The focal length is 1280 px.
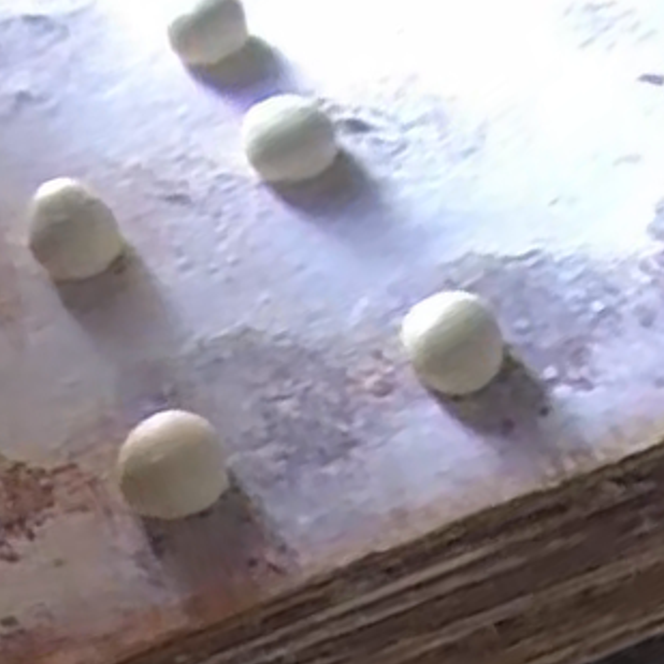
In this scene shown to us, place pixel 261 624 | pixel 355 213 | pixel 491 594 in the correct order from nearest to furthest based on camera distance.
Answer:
pixel 261 624
pixel 491 594
pixel 355 213

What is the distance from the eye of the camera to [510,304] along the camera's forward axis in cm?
43.9

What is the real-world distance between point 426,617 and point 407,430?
65 mm

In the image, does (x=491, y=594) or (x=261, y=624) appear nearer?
(x=261, y=624)

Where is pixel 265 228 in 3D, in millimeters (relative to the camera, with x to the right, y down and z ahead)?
(-24, -36, 463)

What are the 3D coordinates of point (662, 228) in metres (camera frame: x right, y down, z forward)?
(0.117, -0.036, 0.460)

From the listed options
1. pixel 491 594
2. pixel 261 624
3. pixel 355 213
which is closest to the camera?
pixel 261 624

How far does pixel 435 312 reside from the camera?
41.9cm

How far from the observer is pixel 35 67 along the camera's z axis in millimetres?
518

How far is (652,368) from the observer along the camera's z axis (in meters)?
0.42

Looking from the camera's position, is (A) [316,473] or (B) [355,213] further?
(B) [355,213]

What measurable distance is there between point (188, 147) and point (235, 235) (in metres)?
0.05

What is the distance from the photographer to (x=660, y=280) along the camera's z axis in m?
0.45

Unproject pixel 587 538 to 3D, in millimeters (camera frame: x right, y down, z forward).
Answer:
(85, 69, 424)

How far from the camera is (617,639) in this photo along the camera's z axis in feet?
1.60

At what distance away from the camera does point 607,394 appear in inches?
16.38

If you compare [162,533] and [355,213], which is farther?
[355,213]

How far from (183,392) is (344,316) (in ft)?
0.20

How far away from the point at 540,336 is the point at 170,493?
0.450ft

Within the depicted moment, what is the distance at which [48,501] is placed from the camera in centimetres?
39.7

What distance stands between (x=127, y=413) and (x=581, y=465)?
14.6cm

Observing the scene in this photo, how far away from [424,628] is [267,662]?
0.191ft

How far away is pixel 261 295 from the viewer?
1.453ft
